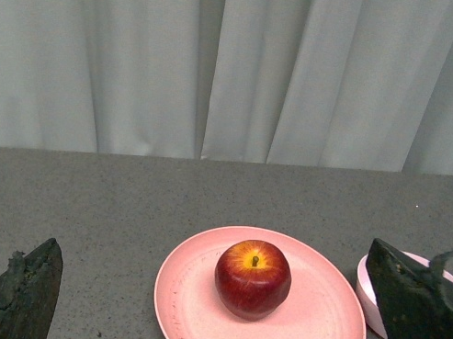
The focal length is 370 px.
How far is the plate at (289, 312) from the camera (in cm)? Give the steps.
Actual size: about 22.2 cm
Edge pixels: (156, 312), (362, 312)
Apparent size = 362 - 156 = 206 px
Distance from the camera = focal length * actual size / apparent size = 370 * 22.2 / 206 = 39.9 cm
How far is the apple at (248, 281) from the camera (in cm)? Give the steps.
Actual size: about 8.2 cm
Edge pixels: (225, 305), (280, 250)
Apparent size = sqrt((280 - 225)^2 + (305 - 250)^2) = 78 px
Distance from the camera = focal length * actual size / apparent size = 370 * 8.2 / 78 = 38.9 cm
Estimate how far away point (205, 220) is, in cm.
55.6
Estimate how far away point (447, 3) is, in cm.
54.5
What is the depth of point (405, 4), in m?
0.549
